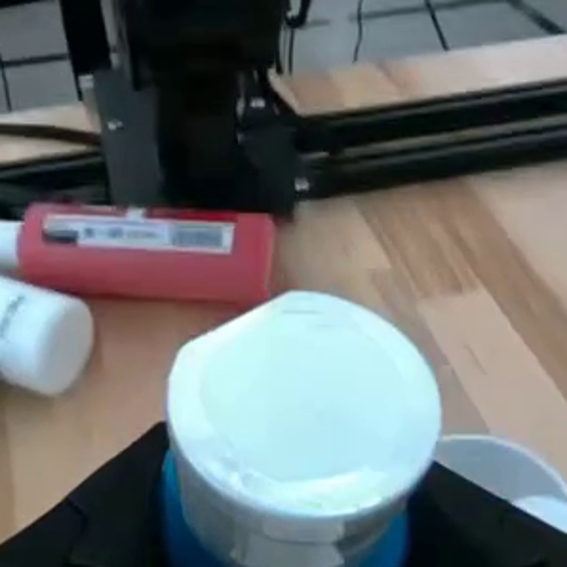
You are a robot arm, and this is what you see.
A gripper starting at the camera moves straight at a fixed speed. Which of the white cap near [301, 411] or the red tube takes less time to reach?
the white cap
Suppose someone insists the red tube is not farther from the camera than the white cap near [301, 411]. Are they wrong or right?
wrong
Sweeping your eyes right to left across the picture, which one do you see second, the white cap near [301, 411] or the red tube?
the red tube
